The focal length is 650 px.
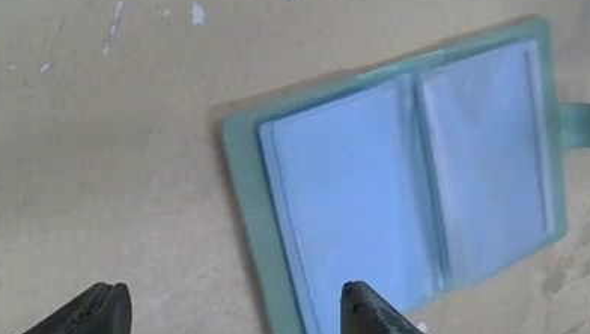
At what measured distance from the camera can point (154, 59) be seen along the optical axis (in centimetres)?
21.4

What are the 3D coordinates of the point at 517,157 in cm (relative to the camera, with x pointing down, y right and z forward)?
(-0.4, 9.6, 28.5)

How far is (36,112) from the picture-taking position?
7.84 inches

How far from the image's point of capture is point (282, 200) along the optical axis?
0.236m

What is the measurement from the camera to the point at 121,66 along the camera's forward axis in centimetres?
20.9

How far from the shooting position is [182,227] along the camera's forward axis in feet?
0.742

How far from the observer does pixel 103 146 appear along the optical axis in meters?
0.210

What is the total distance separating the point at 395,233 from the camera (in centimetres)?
26.0

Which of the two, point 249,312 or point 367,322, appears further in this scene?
point 249,312

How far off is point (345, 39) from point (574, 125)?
129mm

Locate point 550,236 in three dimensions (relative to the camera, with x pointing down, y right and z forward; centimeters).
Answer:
(3.3, 11.8, 30.4)

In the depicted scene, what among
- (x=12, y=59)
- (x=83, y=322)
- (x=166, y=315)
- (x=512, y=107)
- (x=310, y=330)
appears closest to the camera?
(x=83, y=322)

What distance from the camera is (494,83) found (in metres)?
0.273

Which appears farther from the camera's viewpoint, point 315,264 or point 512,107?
point 512,107

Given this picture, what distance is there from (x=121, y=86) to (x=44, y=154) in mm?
33

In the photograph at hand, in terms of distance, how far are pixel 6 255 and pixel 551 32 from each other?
0.243 m

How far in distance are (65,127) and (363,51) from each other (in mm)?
115

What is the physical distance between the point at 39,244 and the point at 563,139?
234 millimetres

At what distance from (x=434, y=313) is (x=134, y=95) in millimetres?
163

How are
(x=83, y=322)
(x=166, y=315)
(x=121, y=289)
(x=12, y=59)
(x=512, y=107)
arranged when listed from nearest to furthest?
(x=83, y=322) < (x=121, y=289) < (x=12, y=59) < (x=166, y=315) < (x=512, y=107)

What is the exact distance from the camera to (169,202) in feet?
0.732

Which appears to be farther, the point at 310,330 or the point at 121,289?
the point at 310,330

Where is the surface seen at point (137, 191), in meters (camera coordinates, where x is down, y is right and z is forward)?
(0.009, -0.054, 0.217)
